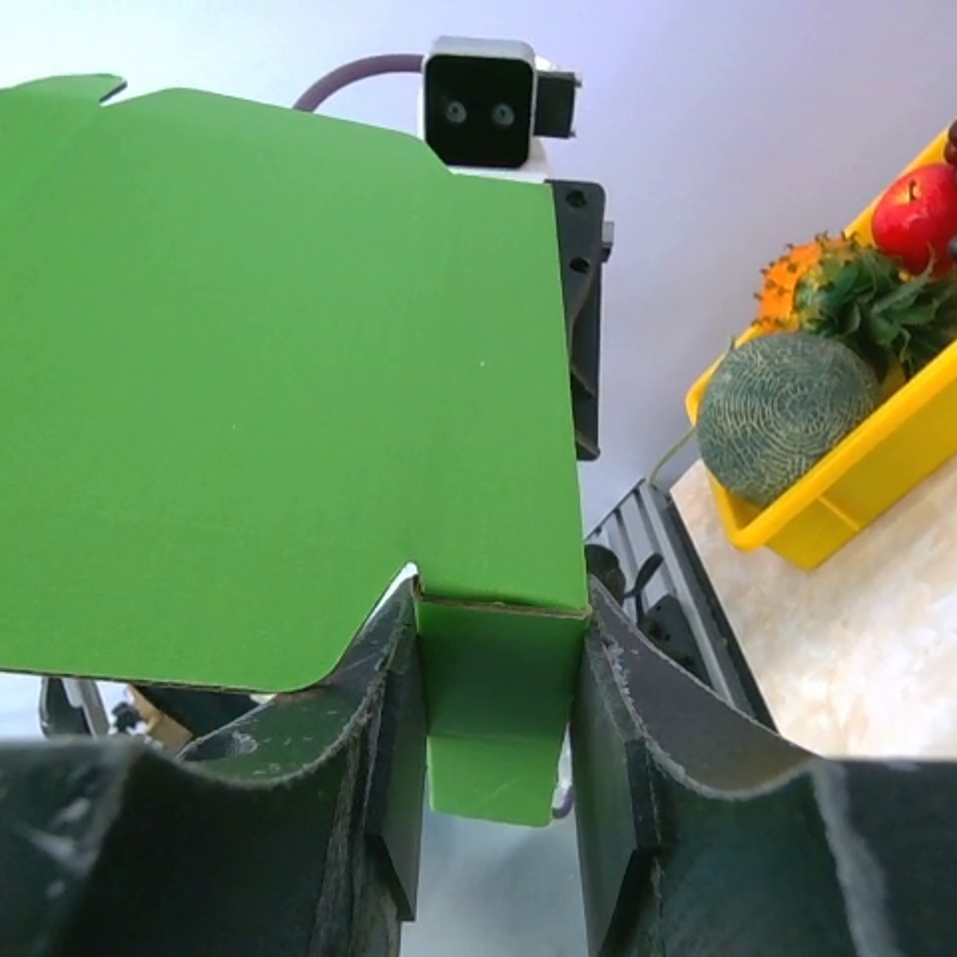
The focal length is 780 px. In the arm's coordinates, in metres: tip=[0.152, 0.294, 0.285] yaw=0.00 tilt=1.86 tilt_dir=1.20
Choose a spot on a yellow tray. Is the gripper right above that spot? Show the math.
Yellow tray: pixel (926, 419)
Spot straight below the gripper: (506, 590)
Offset right in the image ≈ 0.106 m
Offset up in the image ≈ 0.298 m
Image right, in the arm's axes = (cos(yaw), sin(yaw)) = (cos(0.00), sin(0.00)) = (1.000, 0.000)
Image up, in the arm's axes = (-sin(yaw), cos(yaw)) = (0.000, 1.000)
Move = offset right · image right + offset up · image up = 0.106 · (1.000, 0.000) + 0.298 · (0.000, 1.000) = (0.106, 0.298) m
New position = tip + move = (0.152, 0.294) + (0.106, 0.298) = (0.258, 0.592) m
Length of the move = √(0.106² + 0.298²) = 0.316 m
Lined up (within 0.02 m)? 0.316 ≥ 0.02, so no
